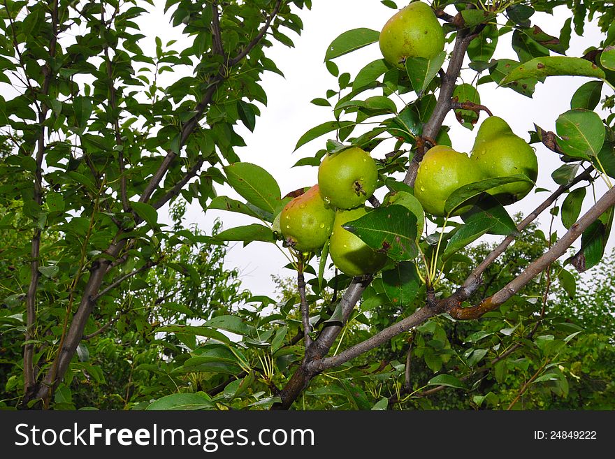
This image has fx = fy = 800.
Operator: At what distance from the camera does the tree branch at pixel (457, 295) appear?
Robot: ~72.3 centimeters
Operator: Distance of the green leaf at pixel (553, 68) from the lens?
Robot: ~69.5 centimeters
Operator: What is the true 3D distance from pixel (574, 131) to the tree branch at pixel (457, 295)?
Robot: ~18.0 centimeters
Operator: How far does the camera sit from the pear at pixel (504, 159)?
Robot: ~74.1 centimeters
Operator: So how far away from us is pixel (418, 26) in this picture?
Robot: ~78.2 centimeters
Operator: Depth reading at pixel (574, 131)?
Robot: ~71.4 centimeters
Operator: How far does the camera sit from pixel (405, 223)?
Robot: ~70.5 centimeters
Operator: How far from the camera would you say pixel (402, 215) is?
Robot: ~70.3 centimeters
